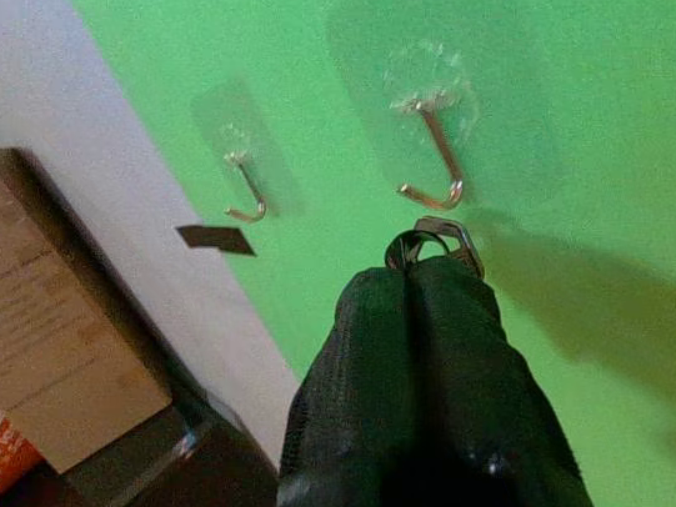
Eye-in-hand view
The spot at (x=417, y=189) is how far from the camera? 12.8 cm
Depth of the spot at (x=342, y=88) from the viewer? 12.8 cm
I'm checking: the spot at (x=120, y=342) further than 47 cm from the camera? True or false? true
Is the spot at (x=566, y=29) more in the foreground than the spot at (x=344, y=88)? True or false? true
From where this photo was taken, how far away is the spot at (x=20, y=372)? 62.5 cm
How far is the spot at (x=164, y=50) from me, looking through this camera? 19.0 cm
